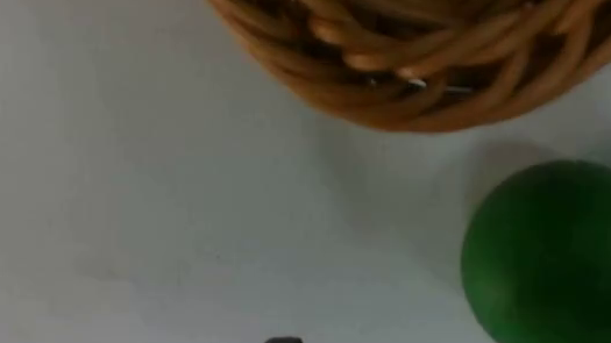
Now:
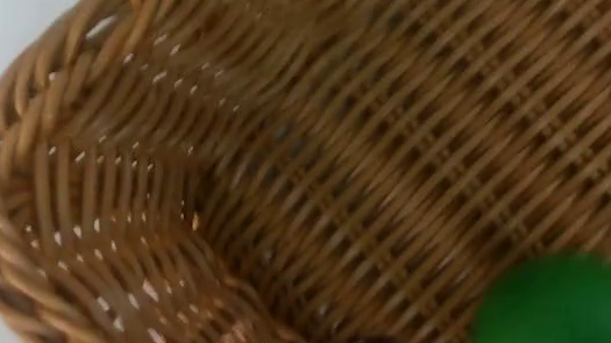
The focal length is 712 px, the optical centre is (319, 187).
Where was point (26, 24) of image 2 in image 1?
out of view
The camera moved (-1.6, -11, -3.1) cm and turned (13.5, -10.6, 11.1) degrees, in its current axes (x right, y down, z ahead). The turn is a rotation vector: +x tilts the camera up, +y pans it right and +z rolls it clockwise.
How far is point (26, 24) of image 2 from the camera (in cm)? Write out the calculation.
In image 1: out of view, so can't triangulate
Estimated depth ≈ 22.4 cm
